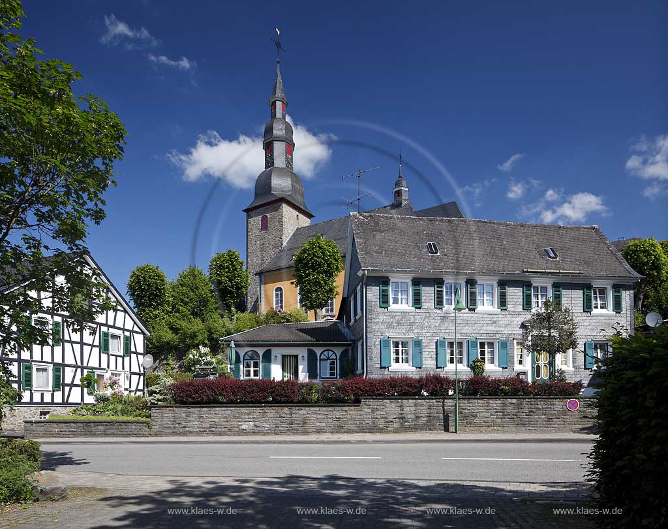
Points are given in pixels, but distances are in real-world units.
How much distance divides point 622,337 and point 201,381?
1760cm

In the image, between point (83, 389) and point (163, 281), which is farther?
point (163, 281)

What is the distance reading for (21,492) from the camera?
27.9 ft

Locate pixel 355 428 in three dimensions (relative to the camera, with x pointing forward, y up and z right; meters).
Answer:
(20.70, -5.54, 0.72)

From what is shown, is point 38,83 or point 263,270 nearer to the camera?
point 38,83

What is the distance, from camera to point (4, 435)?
11.7 meters

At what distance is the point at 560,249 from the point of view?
33594 millimetres

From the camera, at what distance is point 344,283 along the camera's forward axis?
38688mm

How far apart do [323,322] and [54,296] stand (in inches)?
1211

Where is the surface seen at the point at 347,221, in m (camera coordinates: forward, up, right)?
(68.75, 4.88, 1.50)

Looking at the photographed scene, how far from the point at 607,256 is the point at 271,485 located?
28589mm

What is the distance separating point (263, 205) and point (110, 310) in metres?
62.3

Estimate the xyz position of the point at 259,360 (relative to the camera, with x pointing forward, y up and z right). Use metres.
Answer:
(34.19, -5.35, -4.14)

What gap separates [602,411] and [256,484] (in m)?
5.92

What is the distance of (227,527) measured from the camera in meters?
7.05

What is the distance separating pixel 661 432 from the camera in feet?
16.3

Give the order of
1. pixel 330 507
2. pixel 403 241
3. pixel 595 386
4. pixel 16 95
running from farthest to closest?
pixel 403 241
pixel 16 95
pixel 330 507
pixel 595 386

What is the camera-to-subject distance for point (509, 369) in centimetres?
3072

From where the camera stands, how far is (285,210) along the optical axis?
73.0 meters

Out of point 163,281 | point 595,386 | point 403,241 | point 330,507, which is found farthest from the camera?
point 163,281

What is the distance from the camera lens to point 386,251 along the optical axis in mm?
31234

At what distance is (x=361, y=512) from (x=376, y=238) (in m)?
24.6

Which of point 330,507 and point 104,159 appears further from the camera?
point 104,159
